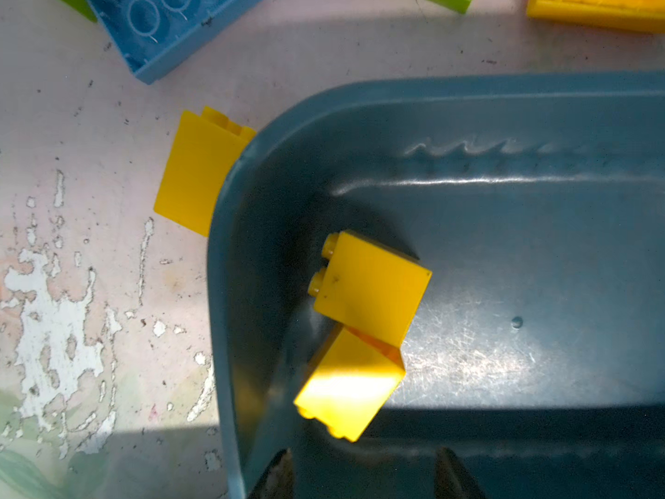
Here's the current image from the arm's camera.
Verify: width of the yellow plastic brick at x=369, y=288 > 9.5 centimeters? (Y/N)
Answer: N.
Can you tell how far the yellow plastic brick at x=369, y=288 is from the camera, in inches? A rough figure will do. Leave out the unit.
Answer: 5
